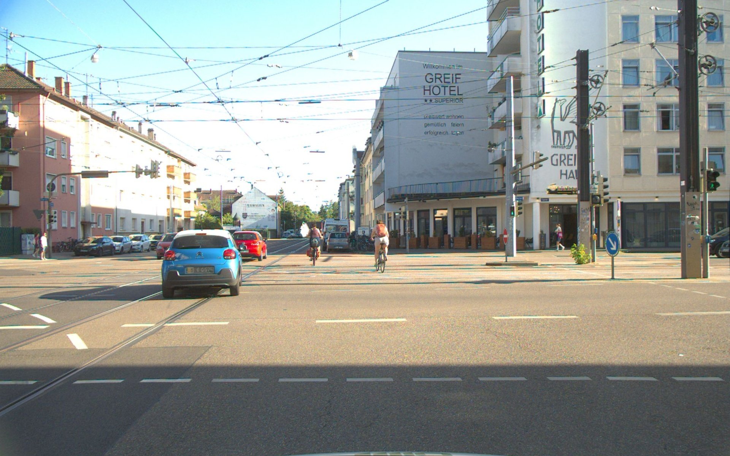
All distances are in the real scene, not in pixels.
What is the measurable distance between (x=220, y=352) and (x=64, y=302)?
7015mm

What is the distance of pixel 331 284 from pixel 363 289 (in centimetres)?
176

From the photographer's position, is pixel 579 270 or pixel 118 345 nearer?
pixel 118 345

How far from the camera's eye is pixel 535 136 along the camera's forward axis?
1613 inches

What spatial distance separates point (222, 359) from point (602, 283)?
11.4 m

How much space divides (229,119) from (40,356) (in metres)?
15.7

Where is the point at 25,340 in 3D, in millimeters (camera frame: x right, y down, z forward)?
(-4643, 1485, 8252)

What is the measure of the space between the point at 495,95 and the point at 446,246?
14.8m

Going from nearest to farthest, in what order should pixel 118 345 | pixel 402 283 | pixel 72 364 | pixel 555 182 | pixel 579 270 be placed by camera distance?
pixel 72 364 < pixel 118 345 < pixel 402 283 < pixel 579 270 < pixel 555 182

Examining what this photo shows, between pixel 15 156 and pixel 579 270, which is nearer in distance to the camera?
pixel 579 270

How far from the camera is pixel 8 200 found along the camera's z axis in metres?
45.6

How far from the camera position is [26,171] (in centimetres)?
4697

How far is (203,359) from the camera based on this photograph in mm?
7063

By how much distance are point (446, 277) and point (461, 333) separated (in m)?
9.10

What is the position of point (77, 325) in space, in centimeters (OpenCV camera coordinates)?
(-462, 153, 968)

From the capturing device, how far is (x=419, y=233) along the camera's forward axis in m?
52.1

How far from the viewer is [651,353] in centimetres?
746

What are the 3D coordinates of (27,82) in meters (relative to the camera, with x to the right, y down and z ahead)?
(-26.75, -10.53, 47.80)

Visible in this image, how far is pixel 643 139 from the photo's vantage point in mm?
40883

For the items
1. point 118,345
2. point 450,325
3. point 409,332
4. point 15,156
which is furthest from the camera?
point 15,156

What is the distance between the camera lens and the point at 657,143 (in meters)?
40.9

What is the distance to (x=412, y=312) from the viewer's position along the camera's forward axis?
36.2 ft

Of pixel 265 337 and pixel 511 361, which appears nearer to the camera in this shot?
pixel 511 361
